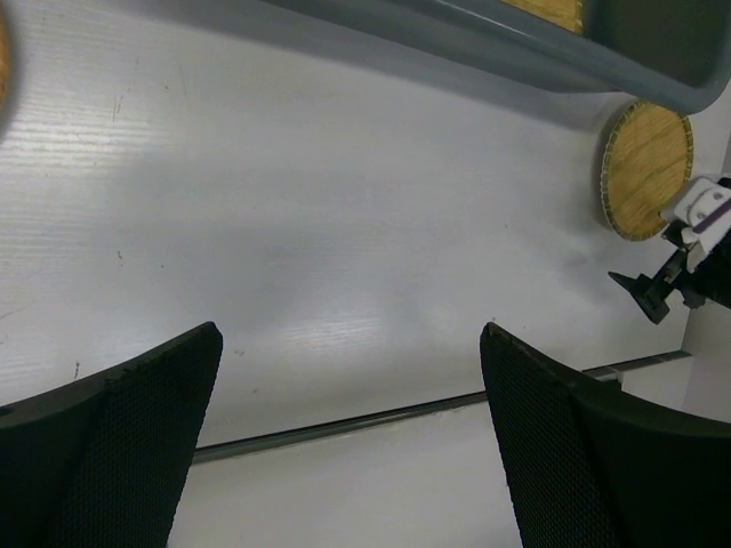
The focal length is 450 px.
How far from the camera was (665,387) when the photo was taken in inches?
28.23

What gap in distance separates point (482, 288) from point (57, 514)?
45.8 centimetres

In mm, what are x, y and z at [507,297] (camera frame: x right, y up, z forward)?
(163, -22, 513)

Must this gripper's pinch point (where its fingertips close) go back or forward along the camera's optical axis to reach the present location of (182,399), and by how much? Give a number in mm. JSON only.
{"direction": "back", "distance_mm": 33}

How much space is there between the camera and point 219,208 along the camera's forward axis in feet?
1.143

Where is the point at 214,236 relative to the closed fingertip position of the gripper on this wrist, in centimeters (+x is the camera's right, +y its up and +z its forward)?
(-11.3, 4.9, 20.2)

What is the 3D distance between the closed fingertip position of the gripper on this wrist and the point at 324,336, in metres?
0.271

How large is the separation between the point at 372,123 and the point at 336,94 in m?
0.041

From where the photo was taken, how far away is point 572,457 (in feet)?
0.266

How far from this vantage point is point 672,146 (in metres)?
0.572

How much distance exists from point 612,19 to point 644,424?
0.509 m

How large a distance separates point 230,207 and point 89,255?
0.104 metres

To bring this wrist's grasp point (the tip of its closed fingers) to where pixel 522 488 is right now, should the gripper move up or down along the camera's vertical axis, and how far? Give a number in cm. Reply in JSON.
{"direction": "down", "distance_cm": 3.4}

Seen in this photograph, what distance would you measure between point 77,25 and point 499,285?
43.5 centimetres

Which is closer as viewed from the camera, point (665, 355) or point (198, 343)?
point (198, 343)

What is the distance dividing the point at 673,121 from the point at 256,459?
625 mm

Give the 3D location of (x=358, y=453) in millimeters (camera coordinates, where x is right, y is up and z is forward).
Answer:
(-8, -180, 458)

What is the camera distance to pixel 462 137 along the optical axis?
0.437 metres

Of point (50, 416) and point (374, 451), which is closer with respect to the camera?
point (50, 416)

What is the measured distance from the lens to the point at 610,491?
0.225 feet

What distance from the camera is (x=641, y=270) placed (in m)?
0.622

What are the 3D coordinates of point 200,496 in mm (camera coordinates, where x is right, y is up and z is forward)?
(-144, -190, 388)

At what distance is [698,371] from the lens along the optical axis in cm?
72.7

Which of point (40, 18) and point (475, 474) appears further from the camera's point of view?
point (475, 474)

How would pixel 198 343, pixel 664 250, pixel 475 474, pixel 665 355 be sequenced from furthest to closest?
pixel 665 355, pixel 664 250, pixel 475 474, pixel 198 343

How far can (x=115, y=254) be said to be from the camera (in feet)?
1.058

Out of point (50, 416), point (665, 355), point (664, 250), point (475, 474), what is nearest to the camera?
point (50, 416)
